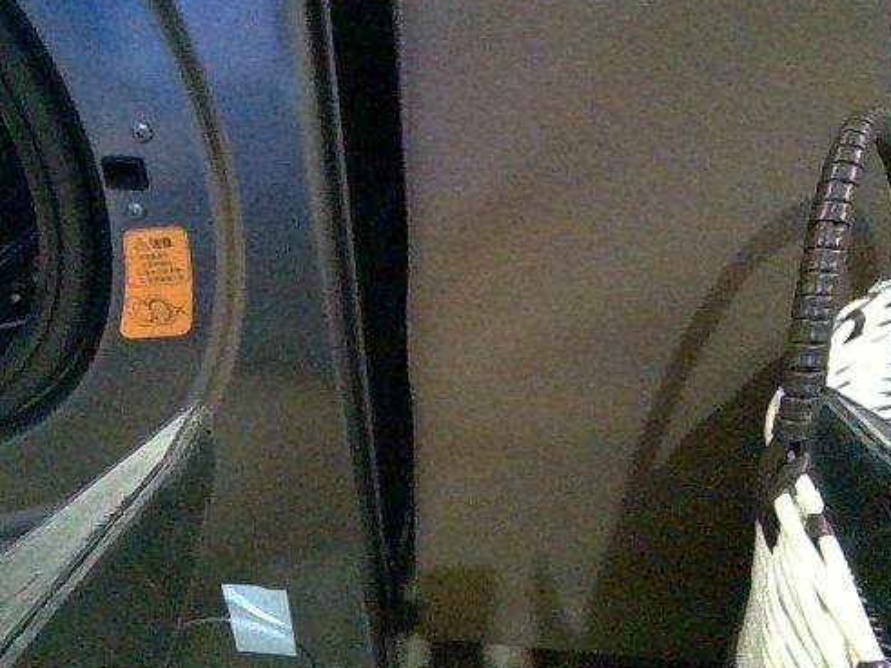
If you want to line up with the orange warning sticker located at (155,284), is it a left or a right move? left
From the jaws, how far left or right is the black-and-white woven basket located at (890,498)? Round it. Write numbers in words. five centimetres to the right
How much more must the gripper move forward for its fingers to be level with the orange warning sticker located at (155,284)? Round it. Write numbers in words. twenty-one centimetres
